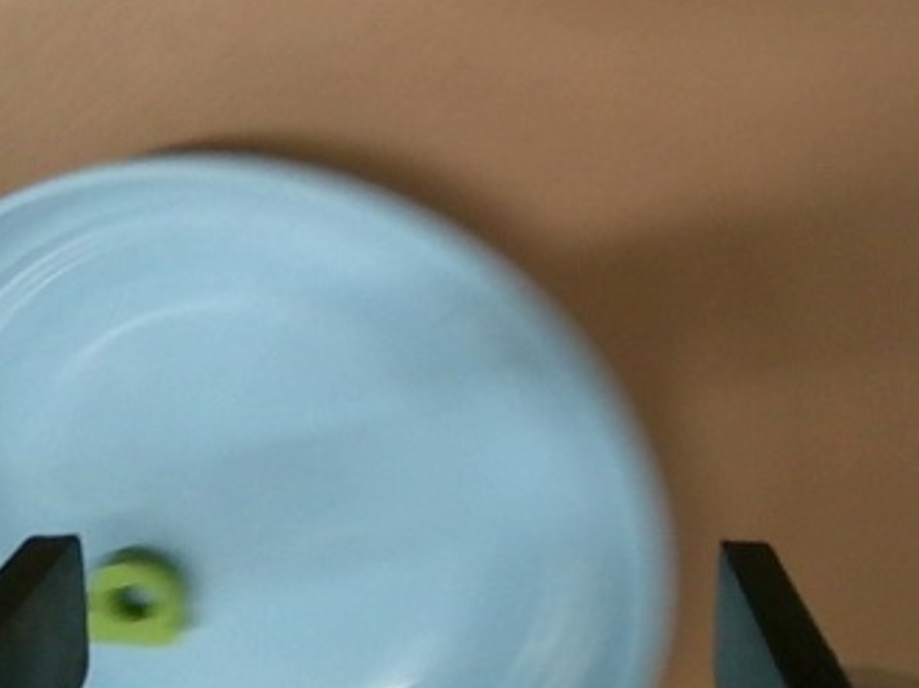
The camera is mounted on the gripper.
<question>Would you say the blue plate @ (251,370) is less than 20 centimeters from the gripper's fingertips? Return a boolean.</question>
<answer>True</answer>
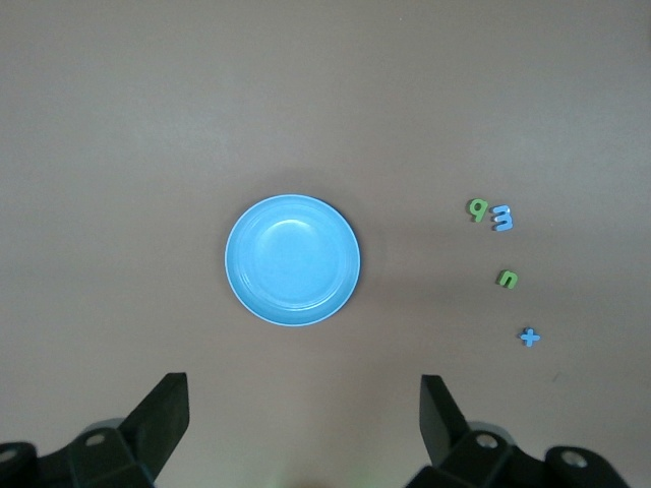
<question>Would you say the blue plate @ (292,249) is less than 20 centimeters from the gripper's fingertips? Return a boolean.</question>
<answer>False</answer>
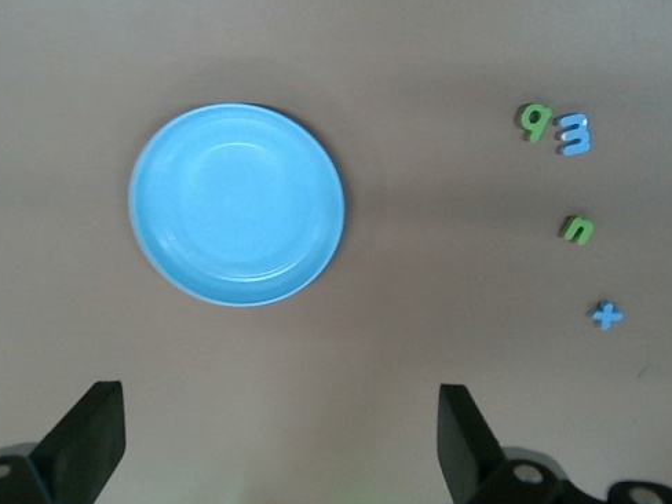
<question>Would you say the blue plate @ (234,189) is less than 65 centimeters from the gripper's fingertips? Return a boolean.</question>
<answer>True</answer>
